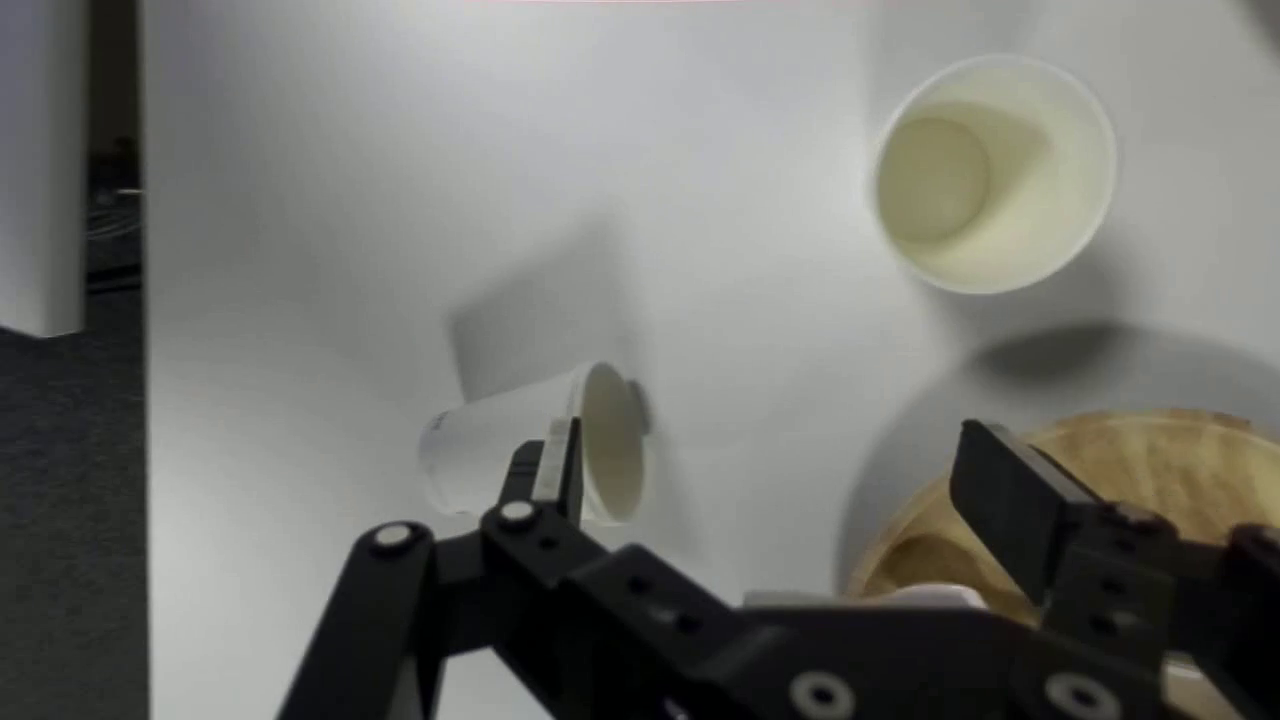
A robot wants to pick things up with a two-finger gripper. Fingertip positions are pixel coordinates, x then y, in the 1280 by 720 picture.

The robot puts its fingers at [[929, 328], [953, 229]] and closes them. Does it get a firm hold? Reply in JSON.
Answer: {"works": true}

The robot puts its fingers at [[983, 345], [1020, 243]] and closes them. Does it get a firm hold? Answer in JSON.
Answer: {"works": false, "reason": "finger_hits_object"}

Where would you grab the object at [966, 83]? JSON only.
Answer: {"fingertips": [[982, 191], [1121, 229]]}

